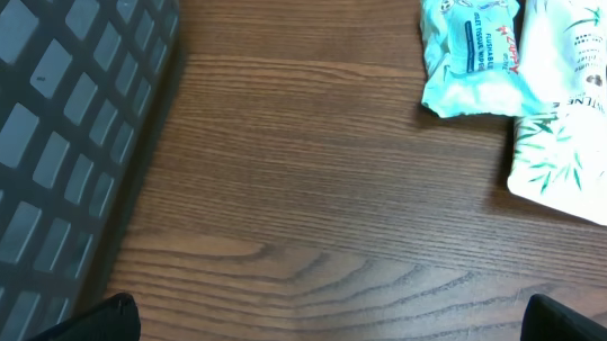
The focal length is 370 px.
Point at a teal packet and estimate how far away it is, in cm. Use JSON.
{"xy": [474, 83], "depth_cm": 25.0}
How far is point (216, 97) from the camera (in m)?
0.30
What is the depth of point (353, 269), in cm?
23.8
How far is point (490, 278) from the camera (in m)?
0.23
